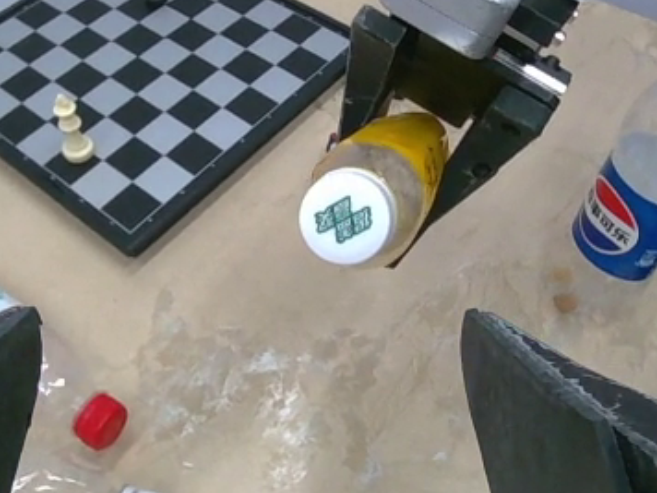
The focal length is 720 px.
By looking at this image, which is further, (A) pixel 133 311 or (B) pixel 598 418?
(A) pixel 133 311

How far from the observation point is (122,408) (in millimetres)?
447

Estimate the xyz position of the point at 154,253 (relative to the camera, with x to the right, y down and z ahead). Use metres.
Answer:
(-0.135, 0.005, 0.553)

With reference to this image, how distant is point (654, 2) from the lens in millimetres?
754

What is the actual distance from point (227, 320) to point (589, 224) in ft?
0.84

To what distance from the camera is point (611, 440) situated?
0.09m

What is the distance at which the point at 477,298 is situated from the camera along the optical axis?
543mm

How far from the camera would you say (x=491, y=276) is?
1.818ft

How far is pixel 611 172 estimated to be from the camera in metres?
0.44

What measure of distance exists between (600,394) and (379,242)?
0.13 m

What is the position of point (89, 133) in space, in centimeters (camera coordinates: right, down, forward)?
(-20.2, -9.5, 59.3)

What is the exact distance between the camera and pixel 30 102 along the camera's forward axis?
2.011ft

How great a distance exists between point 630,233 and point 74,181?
40.6cm

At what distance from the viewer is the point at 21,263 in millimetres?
543

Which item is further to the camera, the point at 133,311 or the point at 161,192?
the point at 161,192

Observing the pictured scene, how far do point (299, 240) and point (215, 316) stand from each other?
9.2 centimetres

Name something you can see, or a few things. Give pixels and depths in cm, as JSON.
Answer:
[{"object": "cap", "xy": [347, 216], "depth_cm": 22.5}]

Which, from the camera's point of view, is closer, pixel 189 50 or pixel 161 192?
pixel 161 192
